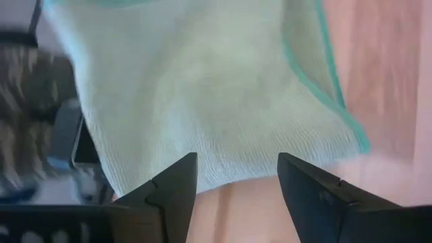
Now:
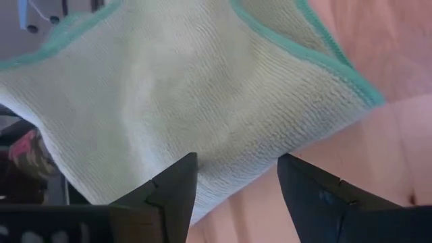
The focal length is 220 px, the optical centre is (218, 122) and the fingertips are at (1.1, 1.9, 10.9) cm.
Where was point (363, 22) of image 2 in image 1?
[363, 99]
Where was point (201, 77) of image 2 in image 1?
[241, 87]
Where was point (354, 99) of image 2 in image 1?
[353, 141]
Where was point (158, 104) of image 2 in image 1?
[199, 93]
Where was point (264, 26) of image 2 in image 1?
[300, 68]
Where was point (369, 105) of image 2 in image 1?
[361, 149]
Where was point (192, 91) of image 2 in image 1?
[232, 94]
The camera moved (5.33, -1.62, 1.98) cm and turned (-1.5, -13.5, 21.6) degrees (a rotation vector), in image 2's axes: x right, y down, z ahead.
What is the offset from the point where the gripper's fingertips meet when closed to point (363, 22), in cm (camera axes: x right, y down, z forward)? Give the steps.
Match in image 1: (363, 99)
Lens distortion: small
Corrected for the turn = (363, 99) rotated by (1.5, 13.5, -21.6) degrees = (427, 14)
Shift in x = 427 − 363 = 64 px
Pixels from centre = 427 − 218 = 209 px
Depth = (focal length × move right − pixels from centre × move ahead) ÷ shift = (220 × 5.33 − 209 × 1.98) ÷ 64 = (1172.6 − 413.82) ÷ 64 = 758.78 ÷ 64 = 11.9 cm
Right of the camera = (x − centre x) × depth ÷ focal length = (363 − 218) × 11.9 ÷ 220 = 7.8 cm
Down from the camera = (y − centre y) × depth ÷ focal length = (22 − 122) × 11.9 ÷ 220 = -5.4 cm
From the fingertips = (right, down, depth) − fingertips = (7.8, -5.4, 11.9) − (1.1, 1.9, 10.9) = (6.7, -7.3, 1.0) cm
If I closed now, would that point be between the fingertips? no
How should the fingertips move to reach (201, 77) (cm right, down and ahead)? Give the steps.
Match in image 1: (241, 87)
Lens distortion: small
Corrected for the turn = (241, 87) rotated by (1.5, 13.5, -21.6) degrees = (278, 63)
Shift in x = 278 − 201 = 77 px
Pixels from centre = 278 − 218 = 60 px
Depth = (focal length × move right − pixels from centre × move ahead) ÷ shift = (220 × 5.33 − 60 × 1.98) ÷ 77 = (1172.6 − 118.8) ÷ 77 = 1053.8 ÷ 77 = 13.7 cm
Right of the camera = (x − centre x) × depth ÷ focal length = (201 − 218) × 13.7 ÷ 220 = -1.1 cm
Down from the camera = (y − centre y) × depth ÷ focal length = (77 − 122) × 13.7 ÷ 220 = -2.8 cm
From the fingertips = (right, down, depth) − fingertips = (-1.1, -2.8, 13.7) − (1.1, 1.9, 10.9) = (-2.2, -4.7, 2.8) cm
If I closed now, would that point be between the fingertips? no
